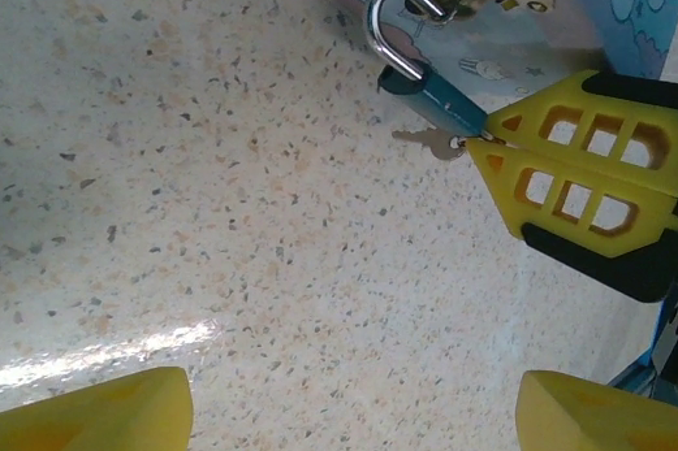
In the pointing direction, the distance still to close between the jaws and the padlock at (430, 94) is 67 millimeters.
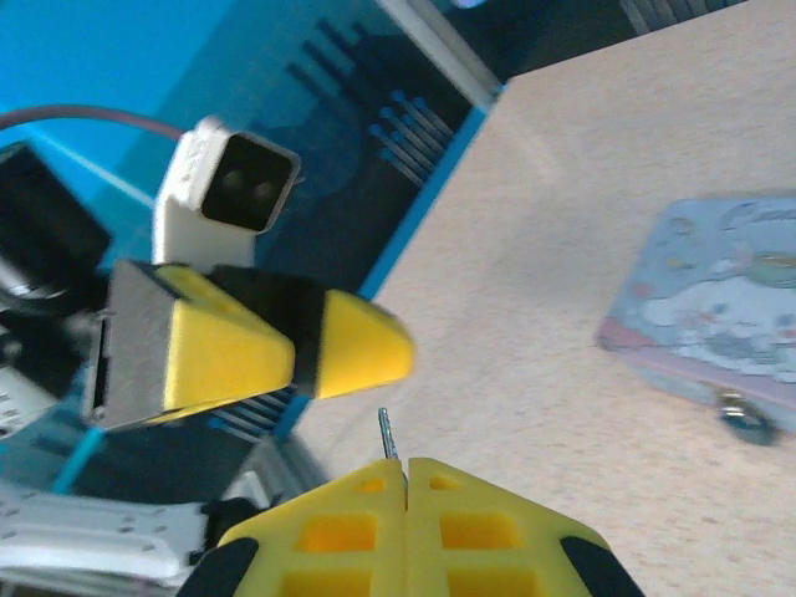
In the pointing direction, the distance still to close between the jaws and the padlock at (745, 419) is 164 millimeters.
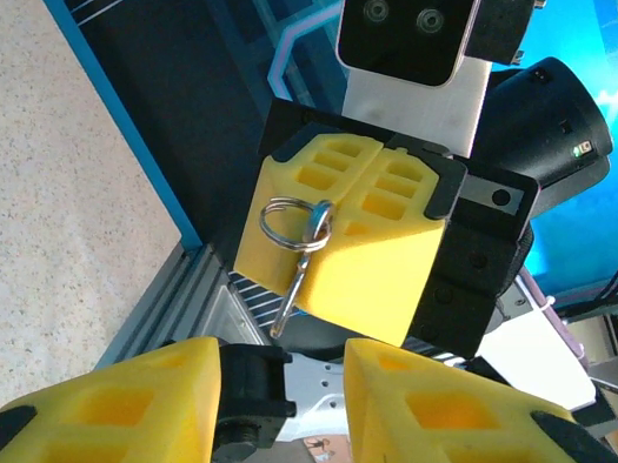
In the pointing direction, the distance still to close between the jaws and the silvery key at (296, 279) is 10 millimeters.
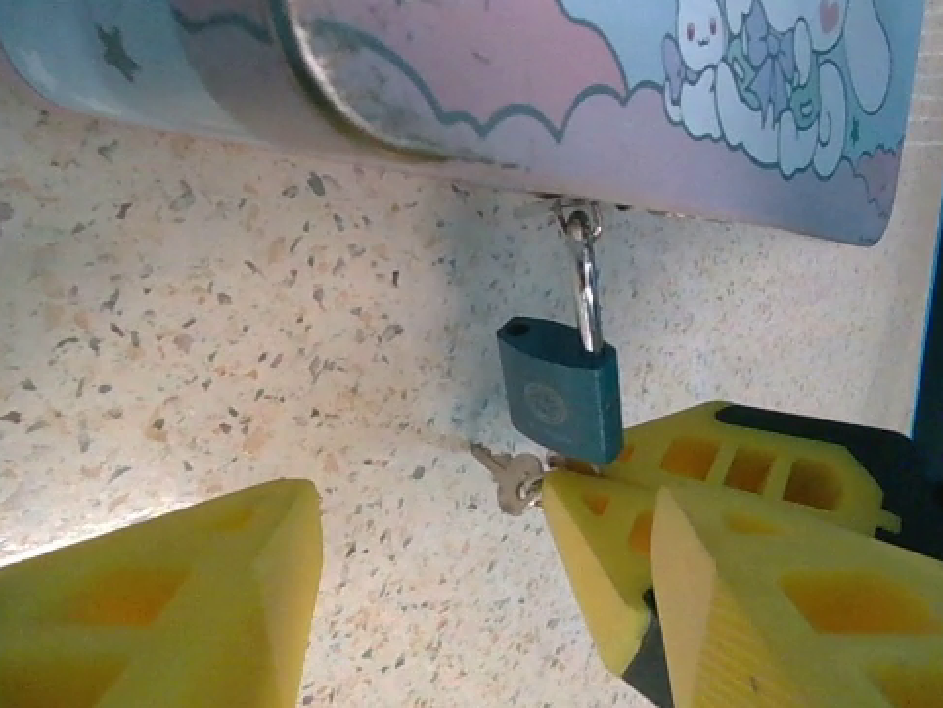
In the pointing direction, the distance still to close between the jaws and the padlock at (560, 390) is 49 millimeters.
